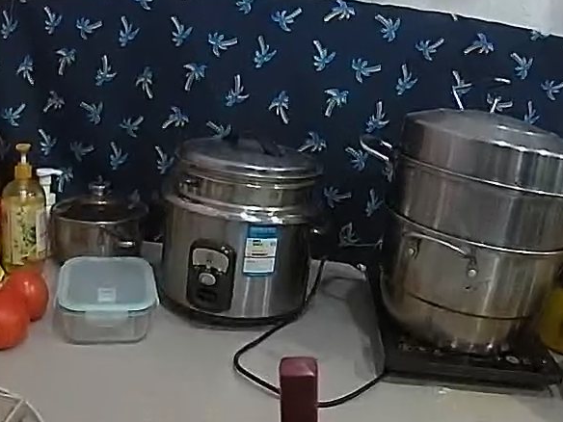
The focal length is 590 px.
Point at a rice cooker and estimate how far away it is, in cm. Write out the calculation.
Position in the image: (241, 198)
Endpoints: (164, 225), (315, 234)
Size in pixels = sqrt((315 - 164)^2 + (234 - 225)^2) = 151 px
Actual size: about 23.1 cm
Depth = focal length * actual size / size in pixels = 590 * 23.1 / 151 = 90.3 cm
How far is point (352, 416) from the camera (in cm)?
73.8
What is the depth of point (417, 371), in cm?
83.6
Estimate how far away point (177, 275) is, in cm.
88.5
